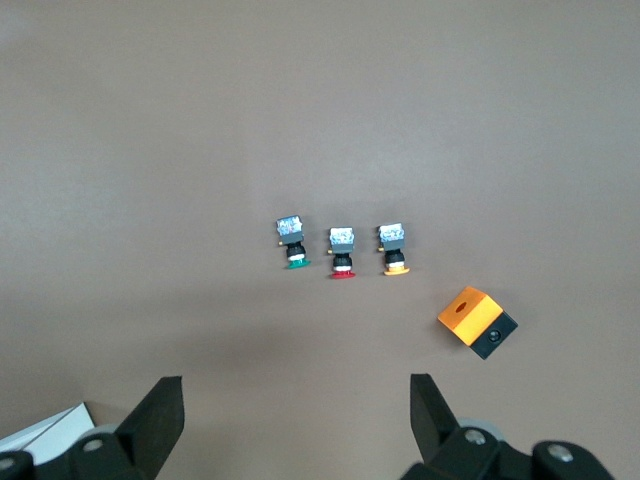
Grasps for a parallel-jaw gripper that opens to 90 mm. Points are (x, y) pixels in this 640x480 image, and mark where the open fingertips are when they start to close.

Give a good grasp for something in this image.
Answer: [[374, 251], [408, 245]]

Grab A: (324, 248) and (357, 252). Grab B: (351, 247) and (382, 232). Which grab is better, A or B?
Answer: A

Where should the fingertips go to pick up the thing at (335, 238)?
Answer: [[324, 252], [358, 251]]

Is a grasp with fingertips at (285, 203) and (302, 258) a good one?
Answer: No

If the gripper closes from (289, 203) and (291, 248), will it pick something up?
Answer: No

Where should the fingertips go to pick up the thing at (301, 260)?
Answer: [[277, 245], [310, 237]]

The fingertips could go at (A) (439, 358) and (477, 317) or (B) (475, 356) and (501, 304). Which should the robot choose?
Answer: B

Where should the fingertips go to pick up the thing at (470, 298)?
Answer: [[463, 349], [494, 298]]

